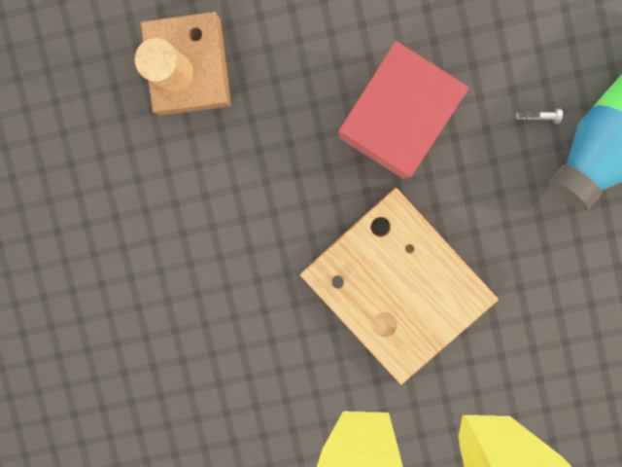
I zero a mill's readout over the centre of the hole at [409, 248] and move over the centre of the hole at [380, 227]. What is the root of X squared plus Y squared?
0.025 m
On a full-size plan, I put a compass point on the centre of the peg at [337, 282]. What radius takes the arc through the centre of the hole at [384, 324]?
0.044 m
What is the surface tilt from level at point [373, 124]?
0°
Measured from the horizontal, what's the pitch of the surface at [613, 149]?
27°
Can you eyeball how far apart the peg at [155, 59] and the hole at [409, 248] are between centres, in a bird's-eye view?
0.200 m
